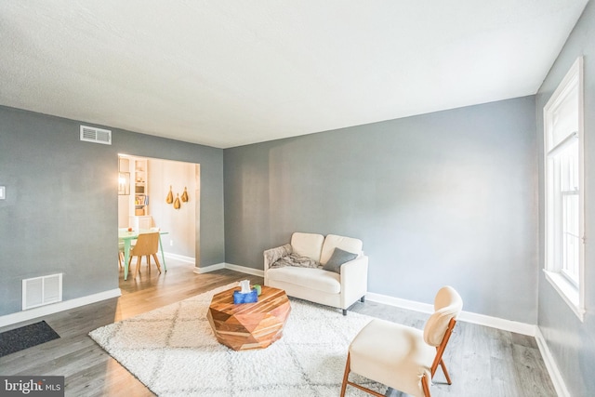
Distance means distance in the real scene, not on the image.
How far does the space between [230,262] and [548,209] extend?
5024 mm

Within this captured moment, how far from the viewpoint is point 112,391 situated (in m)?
1.98

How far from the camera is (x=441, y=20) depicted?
1.65 meters

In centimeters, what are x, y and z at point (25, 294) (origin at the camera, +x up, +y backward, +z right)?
(-116, -324, -329)

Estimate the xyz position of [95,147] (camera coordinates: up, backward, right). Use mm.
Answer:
(741, -3879, -2930)

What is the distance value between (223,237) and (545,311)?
504 cm

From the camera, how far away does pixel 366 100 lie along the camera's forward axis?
300 centimetres

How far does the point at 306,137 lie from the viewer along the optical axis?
4.54m

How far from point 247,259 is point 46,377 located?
3344 mm

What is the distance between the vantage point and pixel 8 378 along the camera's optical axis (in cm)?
211

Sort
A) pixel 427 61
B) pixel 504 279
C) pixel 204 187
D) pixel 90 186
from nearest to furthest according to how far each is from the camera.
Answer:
pixel 427 61 → pixel 504 279 → pixel 90 186 → pixel 204 187

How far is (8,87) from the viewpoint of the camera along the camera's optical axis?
2631 mm

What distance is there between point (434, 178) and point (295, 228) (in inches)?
91.1

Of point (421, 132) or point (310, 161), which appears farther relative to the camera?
point (310, 161)

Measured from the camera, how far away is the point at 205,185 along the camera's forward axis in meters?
5.41

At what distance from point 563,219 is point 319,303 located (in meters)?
2.65

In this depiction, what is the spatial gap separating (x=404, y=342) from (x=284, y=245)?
2.70m

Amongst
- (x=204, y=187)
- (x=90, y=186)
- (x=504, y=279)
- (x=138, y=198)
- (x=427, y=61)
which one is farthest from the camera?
(x=138, y=198)

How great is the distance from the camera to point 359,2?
4.90ft

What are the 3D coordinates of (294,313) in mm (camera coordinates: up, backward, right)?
(-1429, -3318, -40)

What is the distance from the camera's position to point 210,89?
8.79 ft

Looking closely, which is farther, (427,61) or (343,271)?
(343,271)

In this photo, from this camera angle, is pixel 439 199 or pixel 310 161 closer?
pixel 439 199
